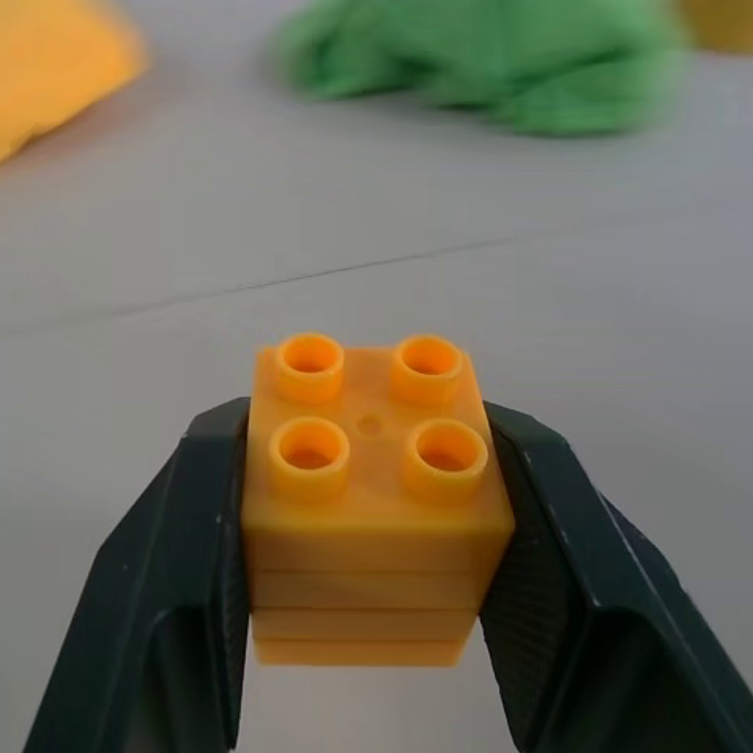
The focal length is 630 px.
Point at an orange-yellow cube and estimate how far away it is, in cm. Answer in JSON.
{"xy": [375, 490], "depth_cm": 7.3}
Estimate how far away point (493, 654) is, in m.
0.08
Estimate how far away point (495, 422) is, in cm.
8.1
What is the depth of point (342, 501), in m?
0.07
